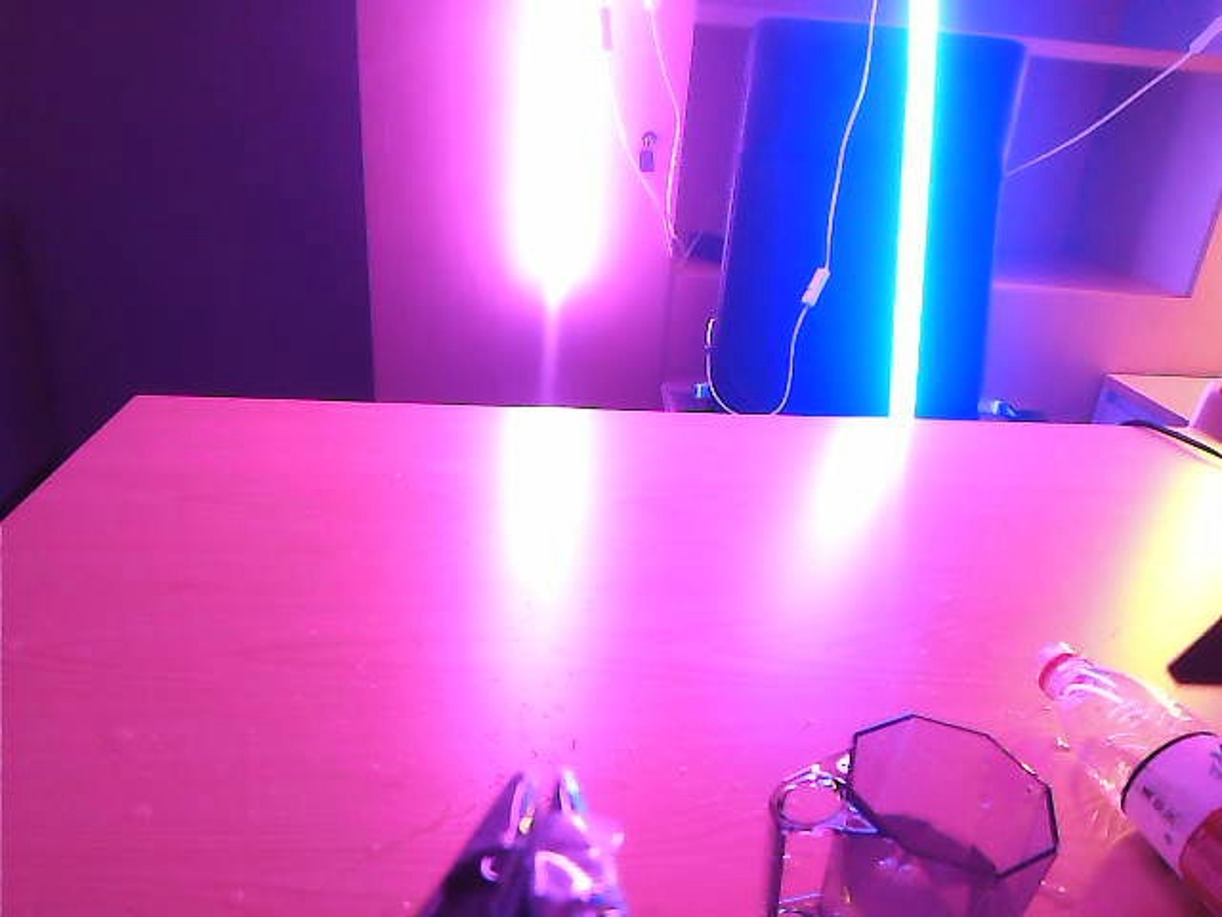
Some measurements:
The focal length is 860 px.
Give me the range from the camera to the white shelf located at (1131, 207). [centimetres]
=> 161.8 centimeters.
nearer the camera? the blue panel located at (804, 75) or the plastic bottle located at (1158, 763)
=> The plastic bottle.
